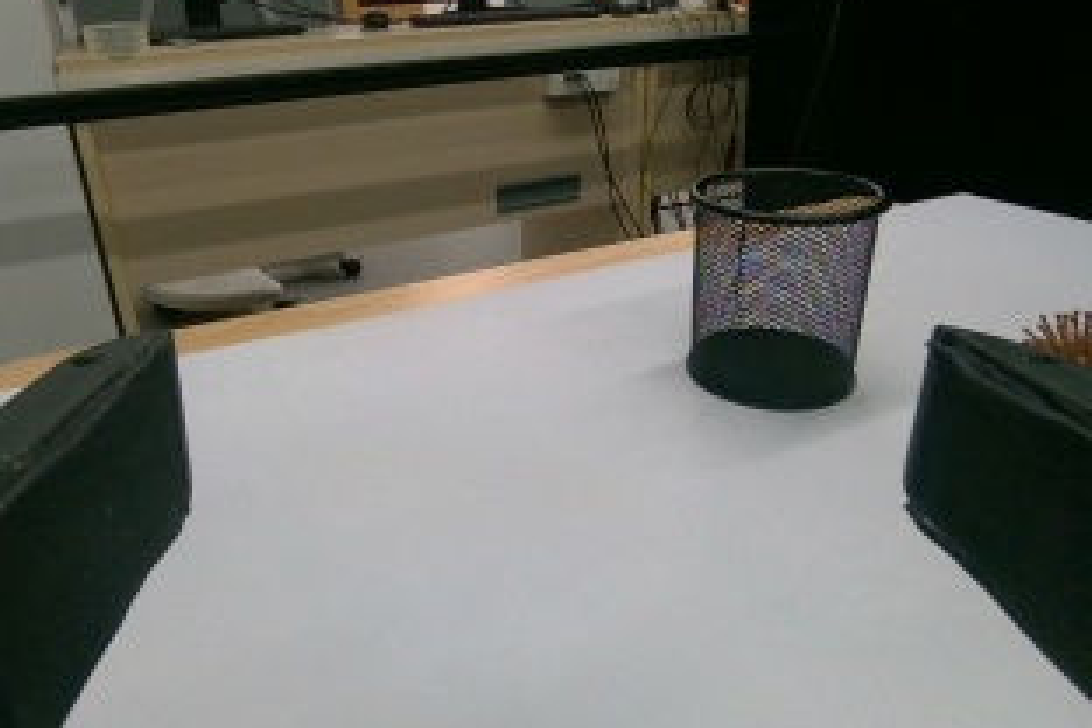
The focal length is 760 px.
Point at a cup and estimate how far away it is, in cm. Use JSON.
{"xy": [785, 218], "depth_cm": 32.2}
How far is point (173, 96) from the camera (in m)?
1.06
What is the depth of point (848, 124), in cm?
148.2
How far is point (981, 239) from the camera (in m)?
0.58
